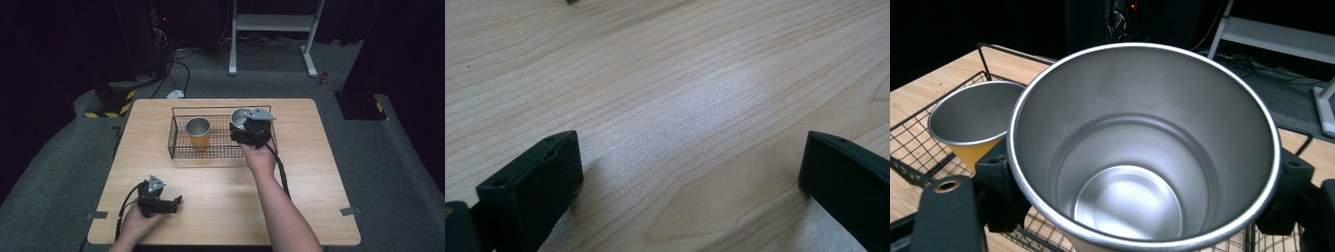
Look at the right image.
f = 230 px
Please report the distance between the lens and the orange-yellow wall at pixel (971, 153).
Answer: 179 millimeters
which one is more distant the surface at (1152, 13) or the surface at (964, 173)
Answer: the surface at (1152, 13)
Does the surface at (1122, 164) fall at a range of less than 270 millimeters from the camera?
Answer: yes
